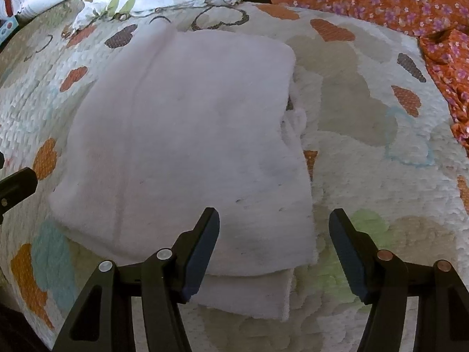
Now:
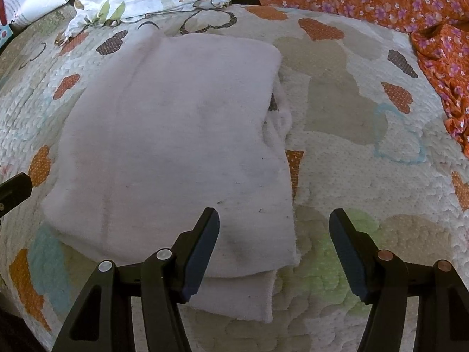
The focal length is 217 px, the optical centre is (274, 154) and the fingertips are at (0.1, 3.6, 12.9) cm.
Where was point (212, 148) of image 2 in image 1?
[230, 145]
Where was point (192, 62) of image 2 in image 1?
[207, 58]
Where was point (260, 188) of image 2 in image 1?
[279, 187]
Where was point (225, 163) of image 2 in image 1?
[243, 161]
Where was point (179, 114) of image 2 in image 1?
[195, 109]
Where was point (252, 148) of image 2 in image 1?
[270, 146]
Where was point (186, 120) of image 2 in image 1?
[203, 116]
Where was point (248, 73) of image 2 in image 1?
[265, 71]
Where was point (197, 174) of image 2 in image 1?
[215, 171]
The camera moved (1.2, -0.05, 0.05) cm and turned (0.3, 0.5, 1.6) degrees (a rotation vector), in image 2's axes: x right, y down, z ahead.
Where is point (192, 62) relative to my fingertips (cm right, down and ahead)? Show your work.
In image 1: (207, 58)
Lens distortion: too large to triangulate
Depth by eye ≈ 19.6 cm
Right of the camera ≈ -8.3 cm
Down from the camera ≈ -9.4 cm
From the fingertips = (right, down, depth) - fingertips = (-8.3, -9.4, 19.6) - (0.1, 3.6, 12.9) = (-8.4, -13.0, 6.7) cm
Is that point where the fingertips would close? no
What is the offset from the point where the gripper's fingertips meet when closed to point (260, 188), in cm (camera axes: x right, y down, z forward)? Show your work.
In image 1: (279, 187)
Lens distortion: small
With the camera's turn undone = (279, 187) rotated by (-0.3, -0.5, -1.6) degrees = (278, 188)
Shift in x = 278 - 260 = 18 px
Pixels from centre = 278 - 274 = 4 px
Depth = (focal length · move right - pixels from centre · move ahead) / shift = (217 · 1.2 - 4 · 0.05) / 18 = (260.4 - 0.2) / 18 = 260.2 / 18 = 14.5 cm
Right of the camera = (x - centre x) · depth / focal length = (260 - 274) · 14.5 / 217 = -0.9 cm
Down from the camera = (y - centre y) · depth / focal length = (188 - 154) · 14.5 / 217 = 2.3 cm
From the fingertips = (right, down, depth) - fingertips = (-0.9, 2.3, 14.5) - (0.1, 3.6, 12.9) = (-1.0, -1.3, 1.6) cm
Is that point where the fingertips would close? no
